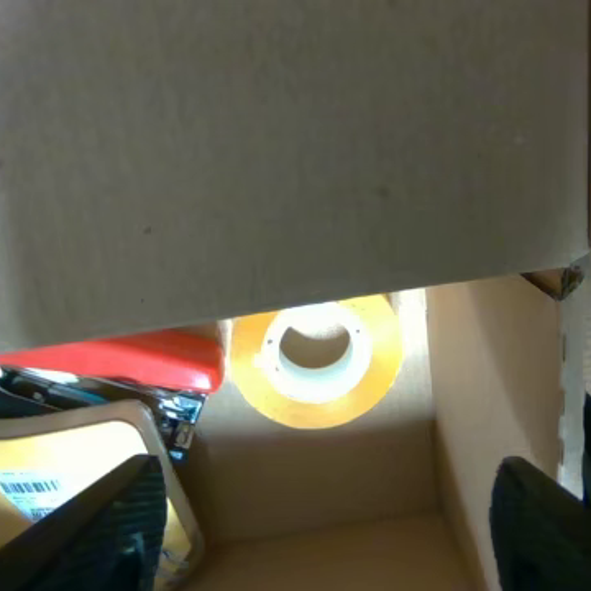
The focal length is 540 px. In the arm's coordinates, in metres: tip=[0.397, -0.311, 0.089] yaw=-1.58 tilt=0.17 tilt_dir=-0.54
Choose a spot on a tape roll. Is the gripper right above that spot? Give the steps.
Tape roll: at (311, 399)
Where the gripper would land: (298, 320)
Gap right in the picture ~ 0.004 m
Gap up in the picture ~ -0.026 m
Picture right, in the arm's axes = (cos(yaw), sin(yaw)) = (cos(-1.58), sin(-1.58)) = (-0.009, -1.000)
Picture up, in the arm's axes = (-sin(yaw), cos(yaw)) = (1.000, -0.009)
Move = gap right * picture right + gap up * picture up = 0.004 * (-0.009, -1.000) + (-0.026) * (1.000, -0.009) = (-0.026, -0.004) m
New position = tip + move = (0.397, -0.311) + (-0.026, -0.004) = (0.371, -0.315) m
Distance to move = sqrt((-0.026)**2 + (-0.004)**2) = 0.026 m
Lined up (within 0.02 m)? 0.026 >= 0.02, so no
